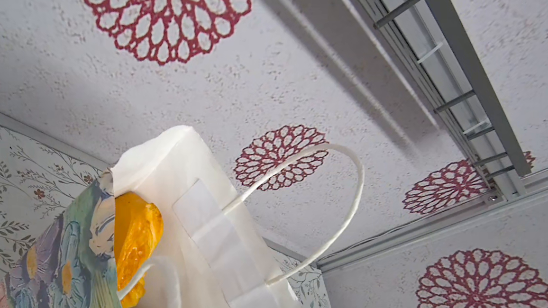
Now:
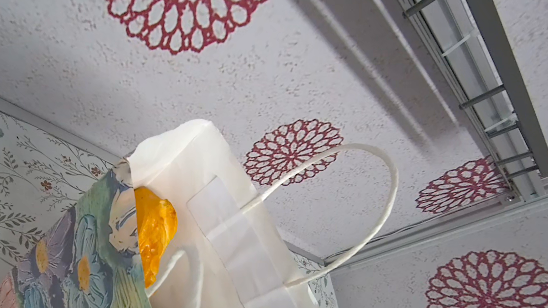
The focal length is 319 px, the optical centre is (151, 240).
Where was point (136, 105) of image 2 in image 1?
[126, 114]
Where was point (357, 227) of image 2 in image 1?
[347, 229]
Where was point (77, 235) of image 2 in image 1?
[63, 241]
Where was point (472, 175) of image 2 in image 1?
[455, 176]
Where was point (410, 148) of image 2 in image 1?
[394, 151]
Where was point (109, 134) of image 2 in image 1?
[101, 143]
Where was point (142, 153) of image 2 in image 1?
[127, 160]
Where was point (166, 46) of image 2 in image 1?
[154, 57]
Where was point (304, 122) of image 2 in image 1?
[290, 128]
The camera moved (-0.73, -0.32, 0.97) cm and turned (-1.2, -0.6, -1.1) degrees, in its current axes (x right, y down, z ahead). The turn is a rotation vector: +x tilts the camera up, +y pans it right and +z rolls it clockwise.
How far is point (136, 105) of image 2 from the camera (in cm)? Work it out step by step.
In image 1: (126, 114)
Lens distortion: small, but non-square pixels can throw off triangulation
Depth ~ 49.4 cm
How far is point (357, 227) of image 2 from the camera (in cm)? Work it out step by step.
In image 1: (347, 229)
Lens distortion: small
Without the rotation = (347, 229) rotated by (1.2, 0.6, 1.1) degrees = (352, 226)
Shift in x = 352 - 357 = -5 px, too small to triangulate
Depth ~ 82.7 cm
